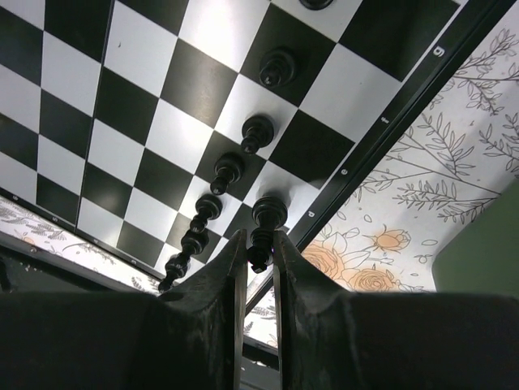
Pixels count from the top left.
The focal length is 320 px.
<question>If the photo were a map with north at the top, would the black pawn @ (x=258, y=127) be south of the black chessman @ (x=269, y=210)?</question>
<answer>No</answer>
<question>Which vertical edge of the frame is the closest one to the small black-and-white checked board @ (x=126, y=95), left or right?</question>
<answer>Left</answer>
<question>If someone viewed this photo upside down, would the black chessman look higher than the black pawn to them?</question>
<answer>Yes</answer>
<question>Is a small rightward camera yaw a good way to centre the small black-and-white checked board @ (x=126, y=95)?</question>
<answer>No</answer>
